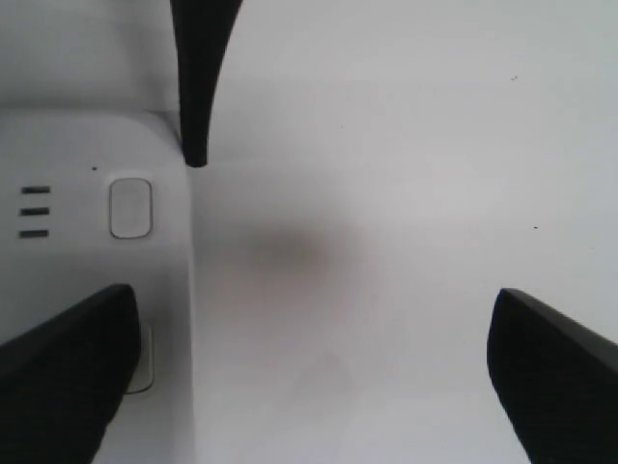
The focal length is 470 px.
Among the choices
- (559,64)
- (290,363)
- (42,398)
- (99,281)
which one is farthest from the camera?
(559,64)

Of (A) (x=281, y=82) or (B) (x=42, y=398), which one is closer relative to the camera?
(B) (x=42, y=398)

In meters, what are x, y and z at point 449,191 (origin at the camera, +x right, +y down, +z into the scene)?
(0.057, -0.008, 0.194)

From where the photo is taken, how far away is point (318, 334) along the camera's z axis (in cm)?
17.0

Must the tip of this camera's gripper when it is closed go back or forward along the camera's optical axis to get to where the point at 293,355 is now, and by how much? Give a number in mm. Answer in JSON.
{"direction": "forward", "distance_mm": 47}

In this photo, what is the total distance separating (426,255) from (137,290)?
107 millimetres

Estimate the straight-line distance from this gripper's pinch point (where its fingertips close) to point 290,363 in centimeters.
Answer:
5.0

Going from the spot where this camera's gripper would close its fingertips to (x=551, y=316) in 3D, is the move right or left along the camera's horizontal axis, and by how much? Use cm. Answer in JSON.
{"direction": "right", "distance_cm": 4.9}

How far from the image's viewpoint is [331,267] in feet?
0.58

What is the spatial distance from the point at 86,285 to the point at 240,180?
0.07 m

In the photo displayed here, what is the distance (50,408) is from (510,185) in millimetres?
180

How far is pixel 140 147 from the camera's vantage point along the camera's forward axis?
14.5 centimetres

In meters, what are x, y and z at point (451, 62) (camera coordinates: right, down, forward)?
(0.062, -0.065, 0.209)

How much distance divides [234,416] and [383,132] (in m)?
0.12

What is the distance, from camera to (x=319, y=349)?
6.65 inches

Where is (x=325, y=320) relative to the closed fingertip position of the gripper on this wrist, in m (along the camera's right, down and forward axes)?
(0.005, 0.005, 0.052)

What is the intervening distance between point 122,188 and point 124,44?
0.07 m

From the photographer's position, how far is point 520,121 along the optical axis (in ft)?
0.69

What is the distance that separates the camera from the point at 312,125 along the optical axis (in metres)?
0.19

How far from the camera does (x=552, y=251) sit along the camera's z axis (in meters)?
0.20

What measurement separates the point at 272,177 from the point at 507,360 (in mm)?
103

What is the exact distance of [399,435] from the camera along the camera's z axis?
167 millimetres

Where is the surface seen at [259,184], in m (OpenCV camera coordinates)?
(-0.018, -0.011, 0.179)

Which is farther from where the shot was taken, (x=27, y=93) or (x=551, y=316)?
(x=27, y=93)

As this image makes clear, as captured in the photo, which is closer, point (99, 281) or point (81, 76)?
point (99, 281)

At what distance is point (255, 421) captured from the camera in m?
0.16

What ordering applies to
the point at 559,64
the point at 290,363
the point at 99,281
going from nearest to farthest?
the point at 99,281, the point at 290,363, the point at 559,64
